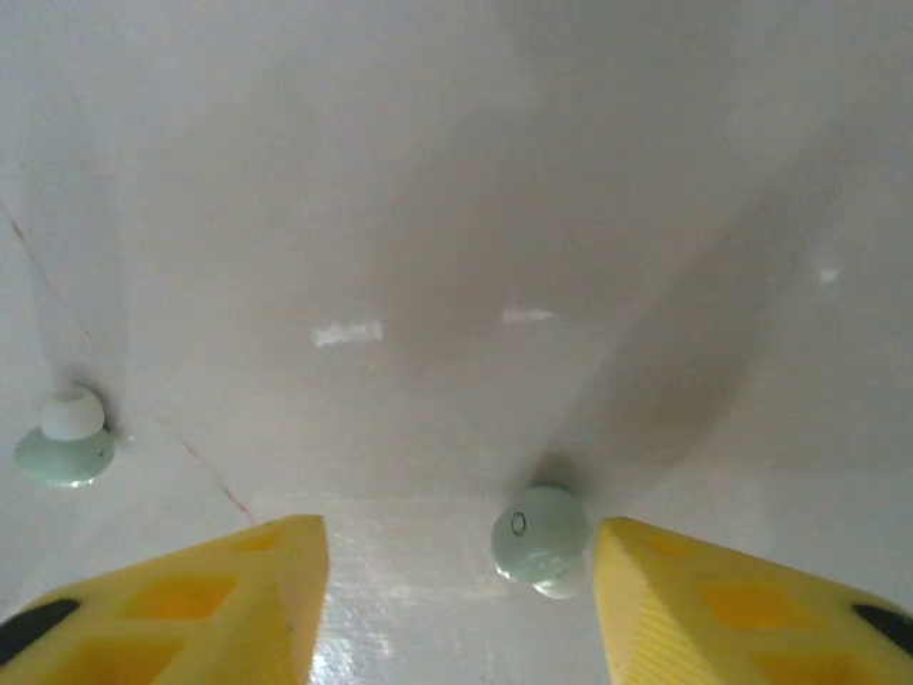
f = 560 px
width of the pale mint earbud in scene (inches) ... 0.7
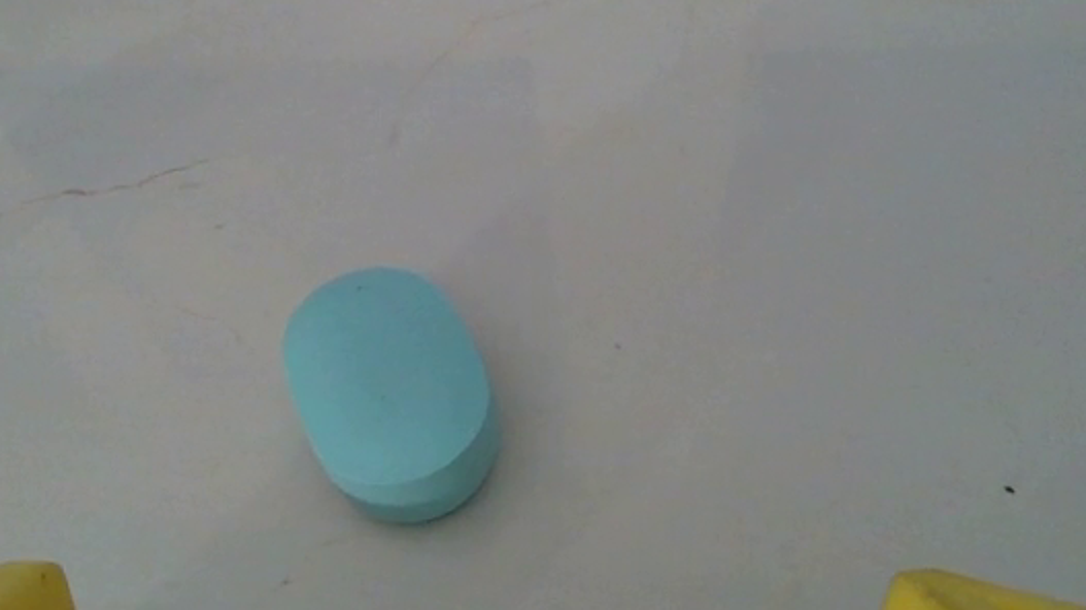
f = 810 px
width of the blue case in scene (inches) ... 1.6
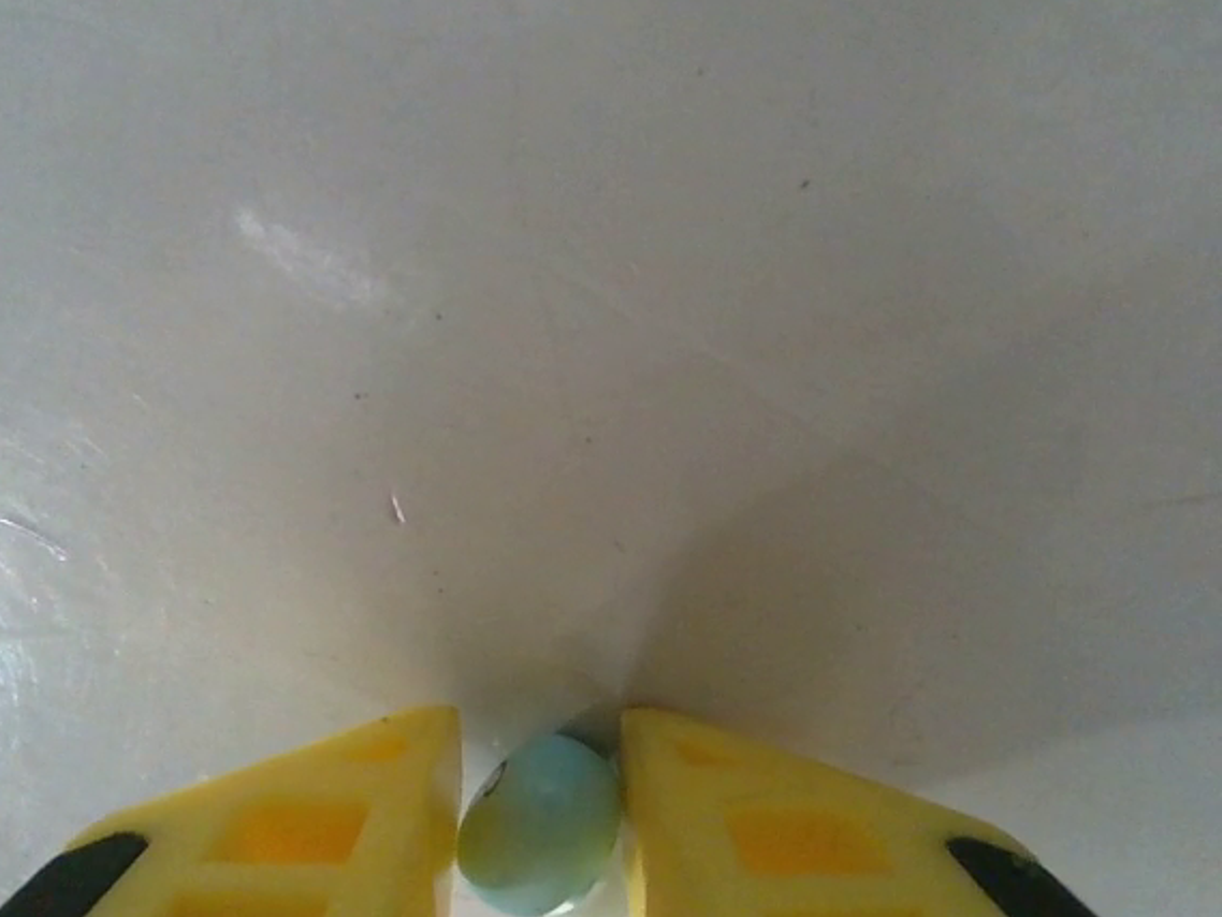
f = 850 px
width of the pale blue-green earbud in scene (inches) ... 0.6
